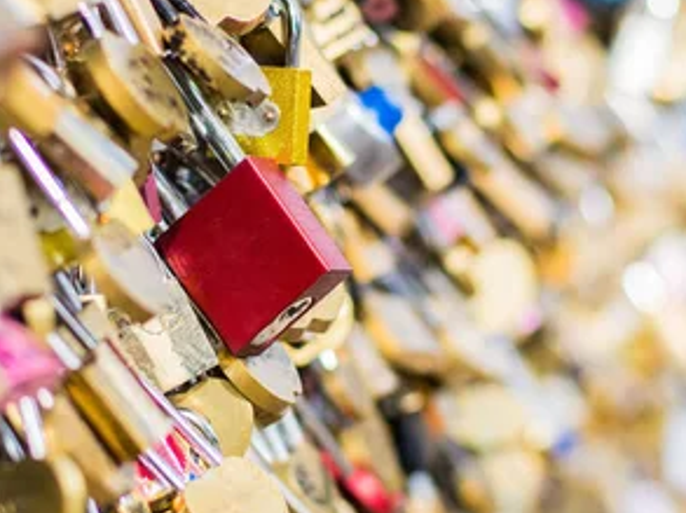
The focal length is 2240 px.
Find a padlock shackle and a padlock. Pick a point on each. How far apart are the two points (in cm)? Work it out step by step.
Padlock shackle: pixel (291, 26), depth ≈ 56.4 cm
Padlock: pixel (249, 244), depth ≈ 52.4 cm
Gap in the image plane ≈ 5.6 cm
Depth gap = 56.4 - 52.4 = 4.0 cm
Total distance = sqrt(gap in the image plane^2 + depth gap^2) = sqrt(5.6^2 + 4.0^2) = 6.9 cm
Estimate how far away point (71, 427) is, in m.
0.459
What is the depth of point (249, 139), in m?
0.552
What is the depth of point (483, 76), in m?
0.787
